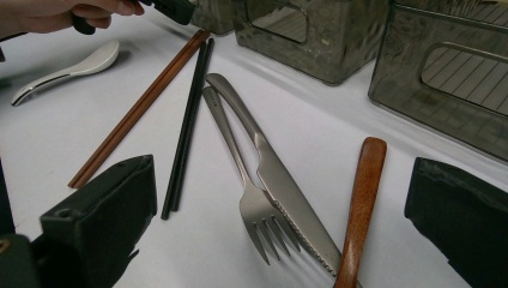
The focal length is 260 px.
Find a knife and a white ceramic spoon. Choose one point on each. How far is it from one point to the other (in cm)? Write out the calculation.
Knife: pixel (288, 199), depth ≈ 16.5 cm
White ceramic spoon: pixel (101, 58), depth ≈ 31.2 cm
Gap in the image plane ≈ 24.9 cm
Depth gap = 31.2 − 16.5 = 14.7 cm
Distance = √(gap in the image plane² + depth gap²) = √(24.9² + 14.7²) = 28.9 cm
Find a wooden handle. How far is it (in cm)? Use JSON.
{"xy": [370, 161], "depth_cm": 17.3}
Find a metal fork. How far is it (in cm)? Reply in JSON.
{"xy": [264, 219], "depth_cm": 16.0}
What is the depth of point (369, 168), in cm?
17.0
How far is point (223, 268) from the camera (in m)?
0.147
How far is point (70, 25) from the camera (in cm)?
30.6
